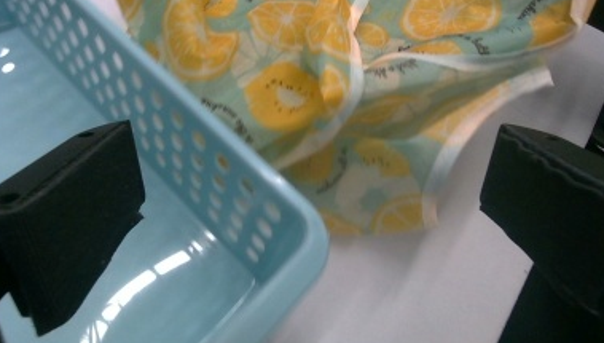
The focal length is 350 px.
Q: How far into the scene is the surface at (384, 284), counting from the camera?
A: 21.0 cm.
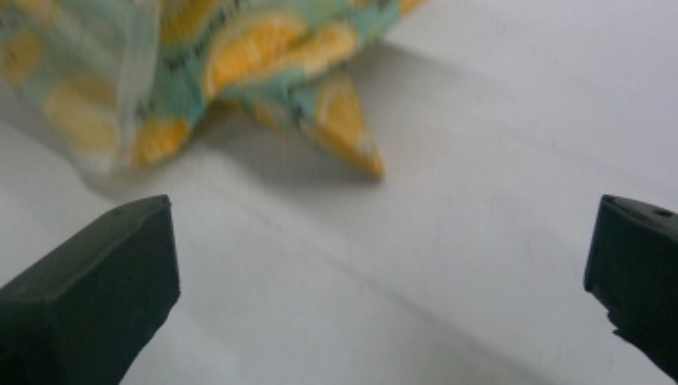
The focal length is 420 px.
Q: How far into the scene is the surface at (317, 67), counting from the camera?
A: 14.8 cm.
